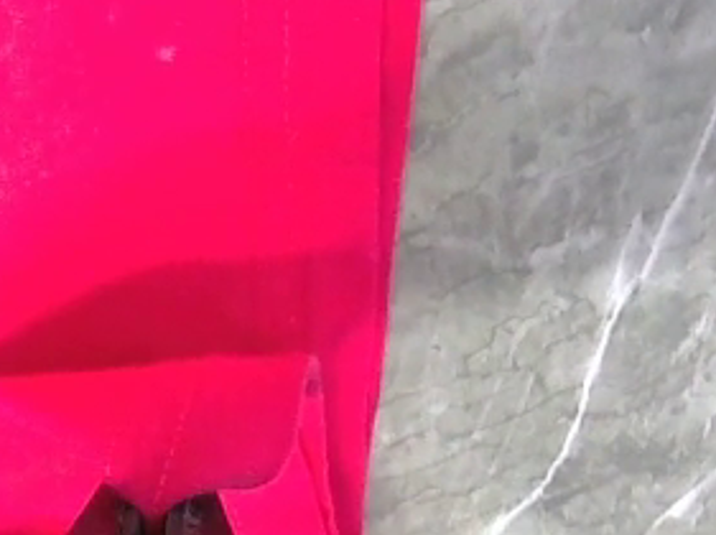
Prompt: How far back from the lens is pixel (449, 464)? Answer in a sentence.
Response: Looking through the camera, pixel (449, 464) is about 19.9 cm away.

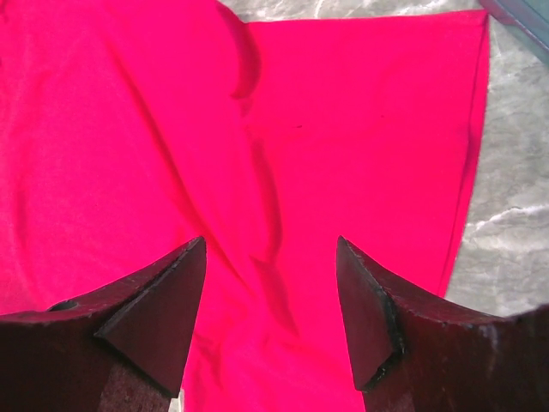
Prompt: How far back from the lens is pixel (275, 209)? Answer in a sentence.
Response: Looking through the camera, pixel (275, 209) is about 31.0 cm away.

